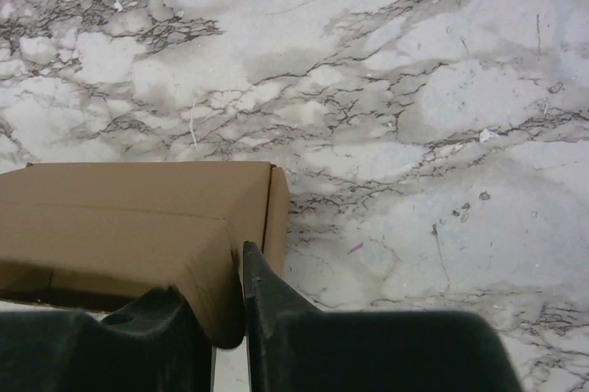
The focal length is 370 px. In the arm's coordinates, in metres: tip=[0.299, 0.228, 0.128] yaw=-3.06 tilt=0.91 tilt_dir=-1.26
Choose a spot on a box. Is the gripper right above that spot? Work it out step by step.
Box: at (94, 232)
Going straight down, the gripper lands at: (231, 249)
Offset right in the picture ≈ -0.045 m
Offset up in the picture ≈ 0.008 m
Picture right, in the arm's axes = (cos(yaw), sin(yaw)) = (cos(-3.06), sin(-3.06)) = (-0.997, -0.082)
Picture up, in the arm's axes = (-sin(yaw), cos(yaw)) = (0.082, -0.997)
Move = offset right × picture right + offset up × picture up = -0.045 × (-0.997, -0.082) + 0.008 × (0.082, -0.997) = (0.046, -0.004) m
New position = tip + move = (0.299, 0.228) + (0.046, -0.004) = (0.345, 0.224) m
Length of the move = √(0.046² + (-0.004)²) = 0.046 m
Lined up (within 0.02 m)? 0.046 ≥ 0.02, so no
